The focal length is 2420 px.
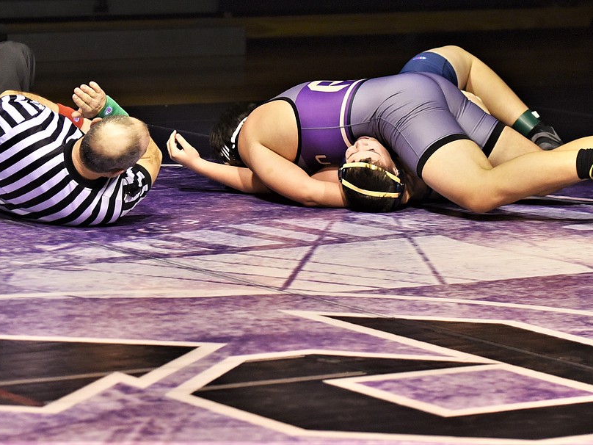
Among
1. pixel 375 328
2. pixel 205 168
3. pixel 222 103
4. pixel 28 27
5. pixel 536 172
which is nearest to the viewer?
pixel 375 328

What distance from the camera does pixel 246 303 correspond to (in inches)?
238

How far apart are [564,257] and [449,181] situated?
933 millimetres

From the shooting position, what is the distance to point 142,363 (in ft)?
16.6

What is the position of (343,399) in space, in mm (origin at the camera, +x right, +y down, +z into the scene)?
(91, 339, 4644)

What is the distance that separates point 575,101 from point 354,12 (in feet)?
40.0

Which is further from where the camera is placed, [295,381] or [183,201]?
[183,201]

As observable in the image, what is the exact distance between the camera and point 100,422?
4.39 metres

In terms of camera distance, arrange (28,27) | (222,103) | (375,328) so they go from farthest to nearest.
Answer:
(28,27), (222,103), (375,328)

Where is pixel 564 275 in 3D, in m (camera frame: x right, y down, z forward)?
(0.73, 0.15, 6.60)

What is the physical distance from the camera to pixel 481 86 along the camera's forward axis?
9464 millimetres

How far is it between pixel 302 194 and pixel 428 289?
7.11 feet

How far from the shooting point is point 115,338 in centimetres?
542

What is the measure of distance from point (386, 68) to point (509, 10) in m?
8.19

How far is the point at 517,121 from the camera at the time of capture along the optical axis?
9.25m

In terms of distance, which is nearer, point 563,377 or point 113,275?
point 563,377

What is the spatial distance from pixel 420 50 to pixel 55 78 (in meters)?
5.82

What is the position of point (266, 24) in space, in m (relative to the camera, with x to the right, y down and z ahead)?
(-0.32, -2.08, 25.41)

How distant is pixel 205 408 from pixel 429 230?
3370 millimetres

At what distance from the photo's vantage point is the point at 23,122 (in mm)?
7452

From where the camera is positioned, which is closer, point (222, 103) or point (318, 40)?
point (222, 103)

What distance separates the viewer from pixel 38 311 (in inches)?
230

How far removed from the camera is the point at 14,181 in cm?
754
